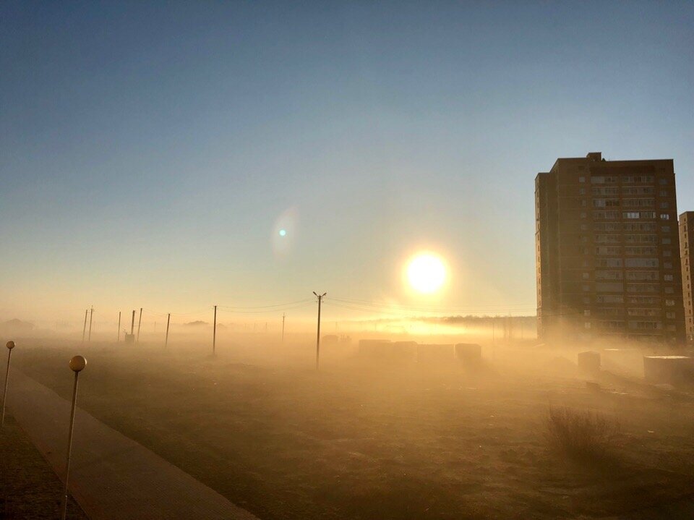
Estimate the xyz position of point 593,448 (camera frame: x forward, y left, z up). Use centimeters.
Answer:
(1641, -941, -719)

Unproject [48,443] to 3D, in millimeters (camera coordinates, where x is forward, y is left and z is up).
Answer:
(16203, 11224, -6911)

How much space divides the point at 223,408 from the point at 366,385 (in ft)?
50.4

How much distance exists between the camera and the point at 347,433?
786 inches

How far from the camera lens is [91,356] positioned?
62594mm

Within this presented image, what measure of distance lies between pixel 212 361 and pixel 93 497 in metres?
49.5

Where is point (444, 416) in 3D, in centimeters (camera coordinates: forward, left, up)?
(2450, -553, -889)

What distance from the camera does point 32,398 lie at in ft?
83.9

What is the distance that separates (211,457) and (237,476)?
237 centimetres

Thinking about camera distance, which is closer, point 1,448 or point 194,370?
point 1,448

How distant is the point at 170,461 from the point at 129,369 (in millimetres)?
34393

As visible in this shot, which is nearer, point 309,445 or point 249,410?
point 309,445

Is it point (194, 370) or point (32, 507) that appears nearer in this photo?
point (32, 507)

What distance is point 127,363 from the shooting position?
172 ft

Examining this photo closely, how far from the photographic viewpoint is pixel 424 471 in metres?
14.8

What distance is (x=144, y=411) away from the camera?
23.6m

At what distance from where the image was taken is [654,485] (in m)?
13.6

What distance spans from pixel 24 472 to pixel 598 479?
18127 mm

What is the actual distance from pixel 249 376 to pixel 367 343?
78.7ft

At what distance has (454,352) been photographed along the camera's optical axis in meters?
61.2

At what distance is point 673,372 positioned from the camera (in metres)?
41.5

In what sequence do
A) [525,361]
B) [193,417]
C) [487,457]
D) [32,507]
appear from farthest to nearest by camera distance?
[525,361] → [193,417] → [487,457] → [32,507]

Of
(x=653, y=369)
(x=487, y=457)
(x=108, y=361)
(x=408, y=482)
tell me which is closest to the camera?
(x=408, y=482)
